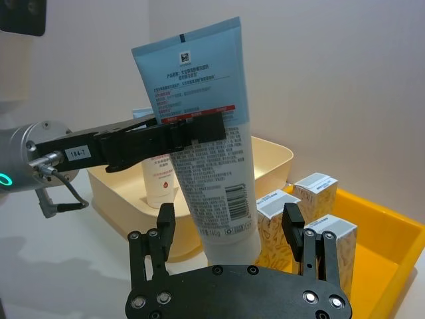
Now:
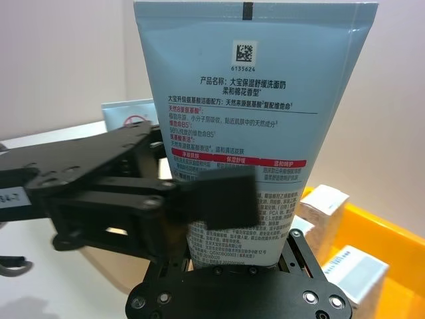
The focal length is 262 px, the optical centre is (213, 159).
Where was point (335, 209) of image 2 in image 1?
[323, 189]
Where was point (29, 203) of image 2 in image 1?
[90, 155]
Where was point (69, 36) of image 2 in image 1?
[105, 60]
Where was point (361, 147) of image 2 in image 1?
[357, 142]
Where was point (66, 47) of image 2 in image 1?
[103, 69]
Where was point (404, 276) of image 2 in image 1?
[392, 252]
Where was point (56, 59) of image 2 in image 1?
[94, 79]
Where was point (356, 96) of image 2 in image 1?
[348, 97]
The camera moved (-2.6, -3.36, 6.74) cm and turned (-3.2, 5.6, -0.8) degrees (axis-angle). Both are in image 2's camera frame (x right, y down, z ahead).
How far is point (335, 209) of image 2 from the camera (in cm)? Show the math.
In image 1: (323, 189)
Lens distortion: small
Corrected for the turn = (323, 189) rotated by (3.2, -5.6, 0.8) degrees = (293, 175)
Disparity in x = 293 − 335 = -42 px
Pixels from centre = 293 − 213 = 80 px
Depth = (focal length × move right − pixels from centre × move ahead) ÷ disparity = (262 × (-2.6) − 80 × 6.74) ÷ (-42) = (-681.2 − 539.2) ÷ (-42) = -1220.4 ÷ (-42) = 29.1 cm
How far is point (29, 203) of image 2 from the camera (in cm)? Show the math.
In image 1: (90, 155)
Lens distortion: small
Corrected for the turn = (90, 155) rotated by (3.2, -5.6, 0.8) degrees = (57, 138)
Disparity in y = 138 − 203 = -65 px
Pixels from centre = 138 − 159 = -21 px
Depth = (focal length × move down − pixels from centre × move ahead) ÷ disparity = (262 × (-3.36) − (-21) × 6.74) ÷ (-65) = (-880.32 − (-141.54)) ÷ (-65) = -738.78 ÷ (-65) = 11.4 cm
